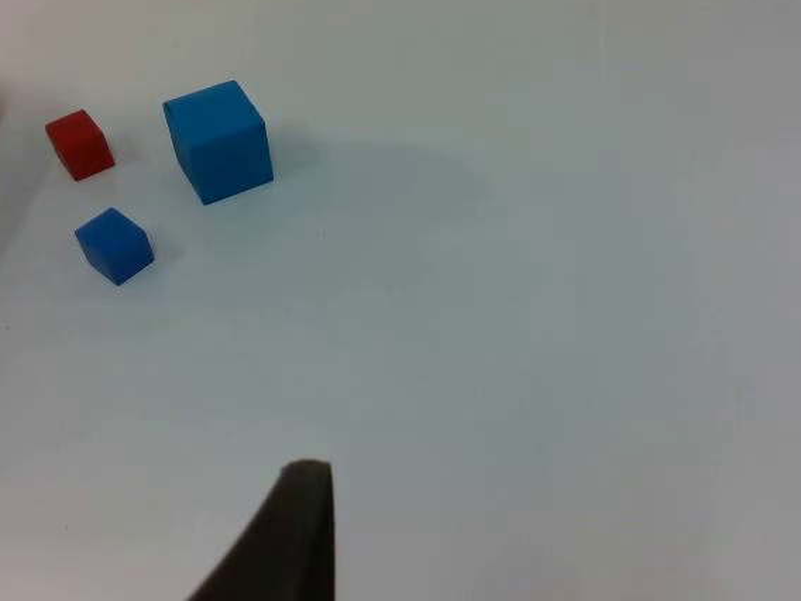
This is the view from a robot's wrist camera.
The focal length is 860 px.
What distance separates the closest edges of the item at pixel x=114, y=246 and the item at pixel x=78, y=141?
6.9cm.

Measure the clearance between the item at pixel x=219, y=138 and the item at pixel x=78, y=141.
4.9cm.

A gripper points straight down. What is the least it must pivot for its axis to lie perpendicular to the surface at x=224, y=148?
87°.

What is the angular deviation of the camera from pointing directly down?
40°.

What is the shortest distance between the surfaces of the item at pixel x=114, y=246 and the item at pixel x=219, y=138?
4.6cm.

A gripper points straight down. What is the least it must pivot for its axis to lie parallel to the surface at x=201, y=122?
89°.

